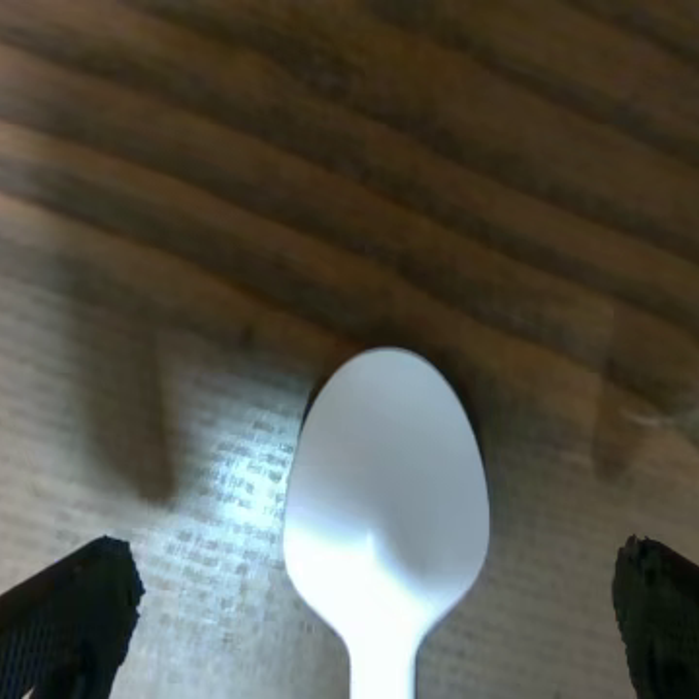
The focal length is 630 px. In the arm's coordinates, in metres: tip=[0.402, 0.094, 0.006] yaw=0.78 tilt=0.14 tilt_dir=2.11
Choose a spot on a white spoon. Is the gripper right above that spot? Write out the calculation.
White spoon: at (389, 511)
Spot straight below the gripper: (363, 549)
Offset right in the image ≈ 0.004 m
Offset up in the image ≈ 0.007 m
Image right, in the arm's axes = (cos(yaw), sin(yaw)) = (cos(0.78), sin(0.78)) = (0.711, 0.703)
Image up, in the arm's axes = (-sin(yaw), cos(yaw)) = (-0.703, 0.711)
Move = offset right × image right + offset up × image up = 0.004 × (0.711, 0.703) + 0.007 × (-0.703, 0.711) = (-0.002, 0.008) m
New position = tip + move = (0.402, 0.094) + (-0.002, 0.008) = (0.400, 0.102) m
Length of the move = √((-0.002)² + 0.008²) = 0.008 m
Lined up (within 0.02 m)? 0.008 < 0.02, so yes
